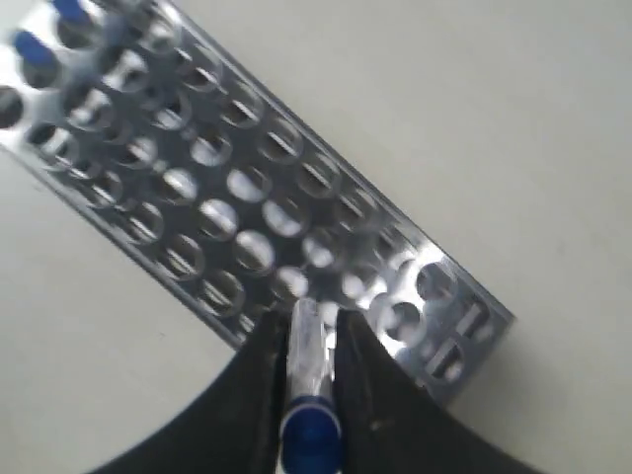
For the surface at (427, 459) and the surface at (414, 74), which is farther from the camera?
The surface at (414, 74)

How far off is the surface at (170, 70) from whoever took this picture?
9.6 in

how far away is the surface at (398, 442) from the camera in this shot
2.6 in

Give me the range from the camera to the surface at (629, 163).
14.2 in

Work out how far the surface at (629, 163) is from the surface at (414, 74).
6.8 in

Tell me how far into the scene the surface at (41, 154) sits, measured from the camera.
9.3 in

What's the depth of the surface at (128, 414) in this frame?
12.4 in

